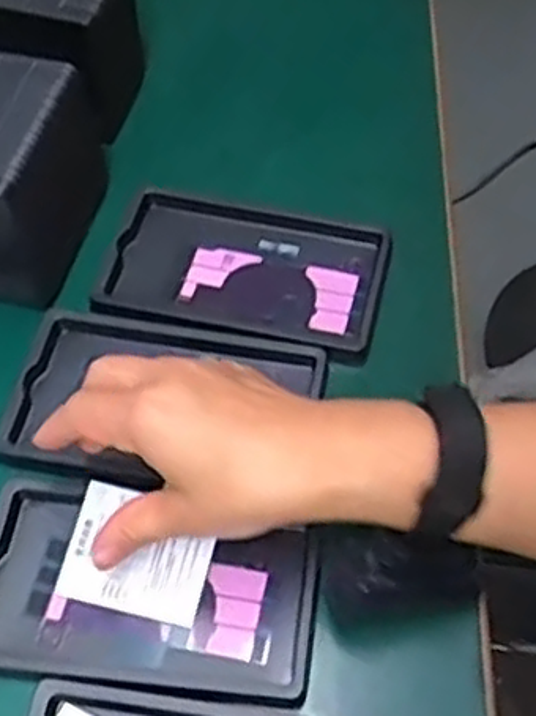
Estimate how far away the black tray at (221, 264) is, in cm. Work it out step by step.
Edge pixels: (115, 242), (381, 299)
Real span ≈ 16.1 cm
Apparent span = √((381 − 115)² + (299 − 242)²) = 272 px
Focal length ≈ 950 px
Distance = focal length × real span / apparent span = 950 × 16.1 / 272 = 56.2 cm
